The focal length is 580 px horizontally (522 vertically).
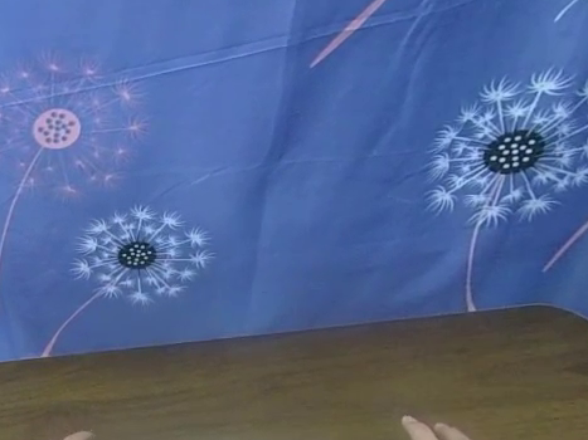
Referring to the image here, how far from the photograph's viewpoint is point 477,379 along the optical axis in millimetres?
717

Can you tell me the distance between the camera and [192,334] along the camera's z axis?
0.718m

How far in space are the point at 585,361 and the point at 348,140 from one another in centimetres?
38.5

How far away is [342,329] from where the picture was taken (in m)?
0.786

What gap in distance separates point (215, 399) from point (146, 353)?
0.382 ft

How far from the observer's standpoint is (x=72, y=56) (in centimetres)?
44.7

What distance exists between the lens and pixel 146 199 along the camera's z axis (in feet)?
1.841

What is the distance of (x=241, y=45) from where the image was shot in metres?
0.495

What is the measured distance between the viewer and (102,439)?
0.580 meters

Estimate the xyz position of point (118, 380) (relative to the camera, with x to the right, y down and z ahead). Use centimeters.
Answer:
(-19.3, 20.9, 65.8)

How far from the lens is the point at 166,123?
0.515 meters

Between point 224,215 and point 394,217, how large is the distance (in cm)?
18.1

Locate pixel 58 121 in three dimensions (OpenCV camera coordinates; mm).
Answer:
(-193, -97, 475)

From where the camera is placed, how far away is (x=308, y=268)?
27.40 inches

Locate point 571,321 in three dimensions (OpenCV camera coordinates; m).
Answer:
(0.299, 0.132, 0.820)

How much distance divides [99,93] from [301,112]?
0.180 m

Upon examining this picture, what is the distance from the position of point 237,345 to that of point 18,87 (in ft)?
1.452
